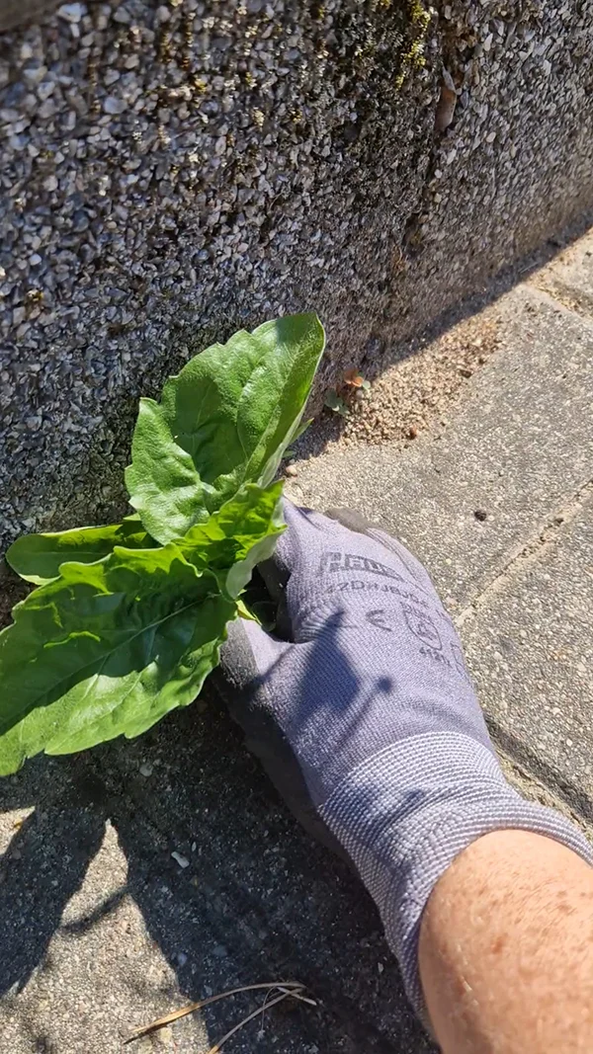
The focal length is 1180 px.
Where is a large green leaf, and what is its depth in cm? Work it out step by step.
Position in the image: (220, 424)
Edges: (142, 521), (315, 316)
Size in pixels = √((315 - 142)² + (521 - 316)²) = 268 px
True size ≈ 10.8 cm
Depth = focal length · true size / size in pixels = 1180 · 10.8 / 268 = 47.6 cm
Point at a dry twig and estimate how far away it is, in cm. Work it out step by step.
Position in the image: (213, 998)
Edges: (125, 1040), (301, 986)
Size in pixels = √((301 - 125)² + (1040 - 986)²) = 184 px
True size ≈ 7.3 cm
Depth = focal length · true size / size in pixels = 1180 · 7.3 / 184 = 46.8 cm
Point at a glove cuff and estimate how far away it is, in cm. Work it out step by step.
Position in the image: (427, 828)
Edges: (371, 893), (493, 754)
Size in pixels = √((493 - 371)² + (893 - 754)²) = 185 px
True size ≈ 7.0 cm
Depth = focal length · true size / size in pixels = 1180 · 7.0 / 185 = 44.6 cm
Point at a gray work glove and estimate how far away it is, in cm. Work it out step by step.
Position in the image: (372, 717)
Edges: (287, 502), (422, 1012)
Size in pixels = √((422 - 287)² + (1012 - 502)²) = 528 px
True size ≈ 21.3 cm
Depth = focal length · true size / size in pixels = 1180 · 21.3 / 528 = 47.6 cm
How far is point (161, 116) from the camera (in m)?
0.42
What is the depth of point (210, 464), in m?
0.48
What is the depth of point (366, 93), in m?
0.48
